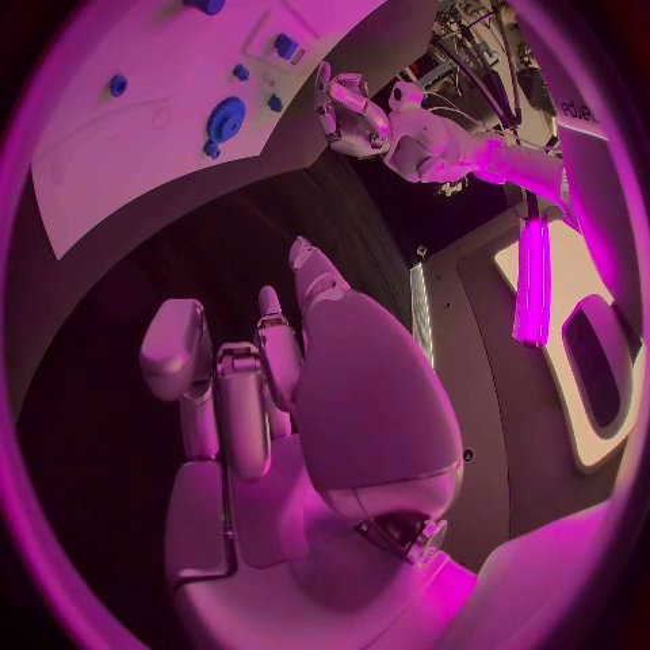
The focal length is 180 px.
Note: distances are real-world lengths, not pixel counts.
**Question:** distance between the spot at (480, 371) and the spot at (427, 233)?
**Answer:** ~211cm

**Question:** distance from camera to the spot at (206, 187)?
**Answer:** ~29cm

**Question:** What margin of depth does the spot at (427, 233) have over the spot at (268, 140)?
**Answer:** ~227cm

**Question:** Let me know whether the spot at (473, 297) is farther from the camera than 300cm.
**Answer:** no

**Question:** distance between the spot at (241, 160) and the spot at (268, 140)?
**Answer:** ~7cm

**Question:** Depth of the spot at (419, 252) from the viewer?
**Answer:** ~281cm

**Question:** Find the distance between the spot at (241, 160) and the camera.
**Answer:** ~32cm

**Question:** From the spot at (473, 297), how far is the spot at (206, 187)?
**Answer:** ~241cm

